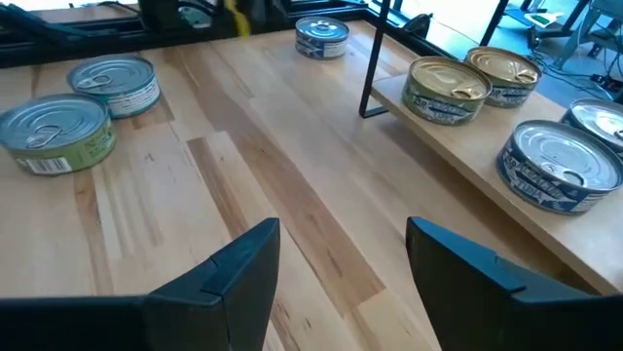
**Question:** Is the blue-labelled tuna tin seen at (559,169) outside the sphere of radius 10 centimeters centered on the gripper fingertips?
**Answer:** Yes

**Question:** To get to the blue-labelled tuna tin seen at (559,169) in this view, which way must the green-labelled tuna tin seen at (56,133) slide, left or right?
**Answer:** right

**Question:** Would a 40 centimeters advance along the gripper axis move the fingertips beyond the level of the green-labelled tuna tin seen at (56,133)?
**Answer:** Yes

